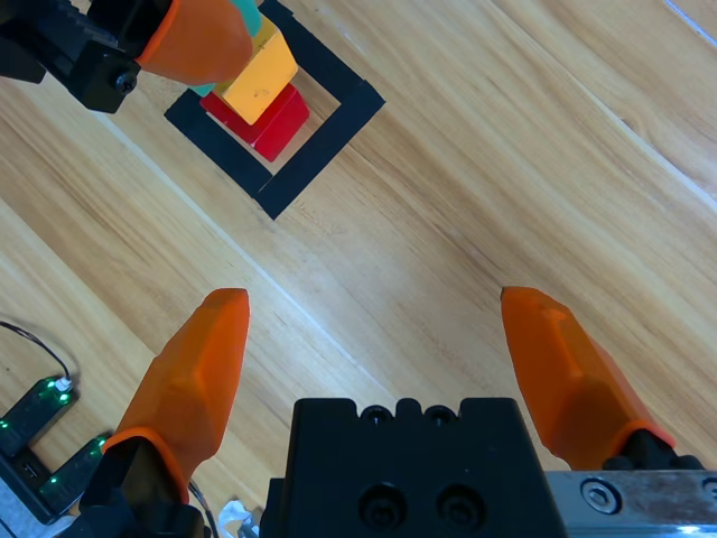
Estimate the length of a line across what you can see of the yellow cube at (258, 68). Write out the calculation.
Actual size ≈ 4.1 cm
Edge pixels: (229, 105), (284, 38)
Apparent size = √((284 − 229)² + (105 − 38)²) = 87 px
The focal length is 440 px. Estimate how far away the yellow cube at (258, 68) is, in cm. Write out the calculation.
Depth = focal length × actual size ÷ apparent size = 440 × 4.1 ÷ 87 = 20.7 cm
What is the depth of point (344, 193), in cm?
27.8
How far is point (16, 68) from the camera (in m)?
0.114
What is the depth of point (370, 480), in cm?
6.6
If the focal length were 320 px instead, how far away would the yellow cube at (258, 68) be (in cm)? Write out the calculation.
Depth = focal length × actual size ÷ apparent size = 320 × 4.1 ÷ 87 = 15.1 cm
